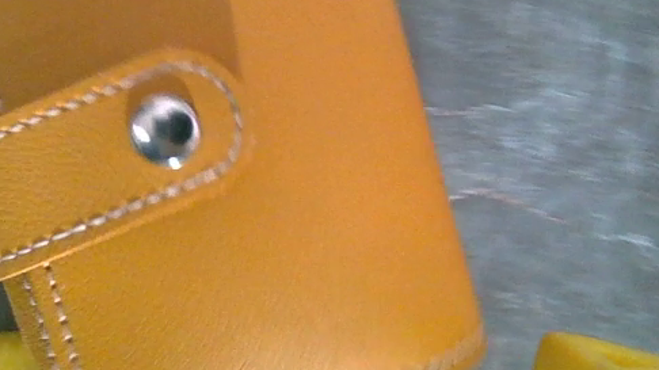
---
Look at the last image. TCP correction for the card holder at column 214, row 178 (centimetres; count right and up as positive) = (-1, 4)
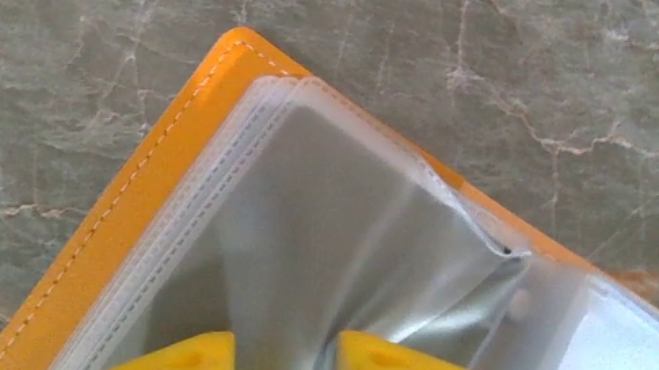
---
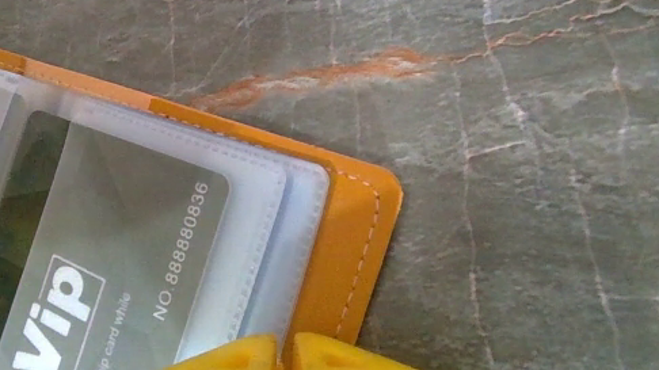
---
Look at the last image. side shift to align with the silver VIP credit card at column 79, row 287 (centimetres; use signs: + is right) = -4
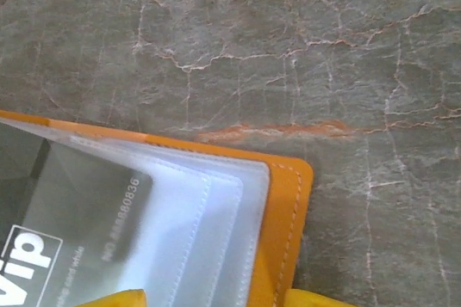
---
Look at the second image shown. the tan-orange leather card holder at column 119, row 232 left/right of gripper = left
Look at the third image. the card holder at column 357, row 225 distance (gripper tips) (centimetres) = 3
